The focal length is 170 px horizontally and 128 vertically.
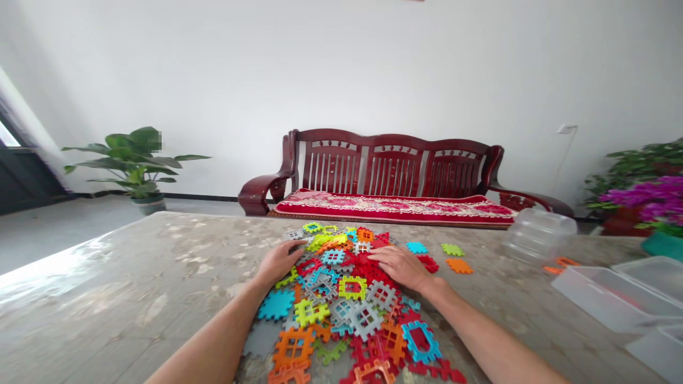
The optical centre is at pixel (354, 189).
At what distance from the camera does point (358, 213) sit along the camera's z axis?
935 mm

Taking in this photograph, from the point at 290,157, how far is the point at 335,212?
70.0 centimetres

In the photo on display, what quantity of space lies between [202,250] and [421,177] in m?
1.433

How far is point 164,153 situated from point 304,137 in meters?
1.180

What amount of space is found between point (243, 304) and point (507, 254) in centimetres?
68.8

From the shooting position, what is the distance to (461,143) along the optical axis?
136.0cm

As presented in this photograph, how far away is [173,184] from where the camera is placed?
1350 millimetres

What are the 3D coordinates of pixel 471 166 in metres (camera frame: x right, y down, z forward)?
(0.995, -0.260, 1.428)

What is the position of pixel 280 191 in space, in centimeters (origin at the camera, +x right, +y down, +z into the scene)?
(-50.8, 1.9, 115.3)

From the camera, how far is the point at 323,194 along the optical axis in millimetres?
1291

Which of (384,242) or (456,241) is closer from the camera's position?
(384,242)

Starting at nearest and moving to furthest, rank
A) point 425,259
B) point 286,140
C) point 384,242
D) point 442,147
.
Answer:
point 425,259 → point 384,242 → point 286,140 → point 442,147

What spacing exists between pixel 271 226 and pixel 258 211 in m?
0.385

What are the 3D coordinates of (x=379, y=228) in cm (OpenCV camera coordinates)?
(9.0, 18.5, 60.0)

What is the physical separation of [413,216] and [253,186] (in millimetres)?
890

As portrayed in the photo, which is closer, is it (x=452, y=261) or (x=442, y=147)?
(x=452, y=261)

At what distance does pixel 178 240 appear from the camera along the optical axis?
0.469 metres

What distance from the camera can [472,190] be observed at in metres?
1.486

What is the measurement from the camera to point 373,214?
94.4 centimetres

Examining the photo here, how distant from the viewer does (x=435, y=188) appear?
4.734ft

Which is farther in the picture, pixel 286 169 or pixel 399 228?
pixel 286 169

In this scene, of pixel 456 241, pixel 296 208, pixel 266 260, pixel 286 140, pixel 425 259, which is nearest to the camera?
pixel 266 260

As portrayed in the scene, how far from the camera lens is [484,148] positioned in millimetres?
1391
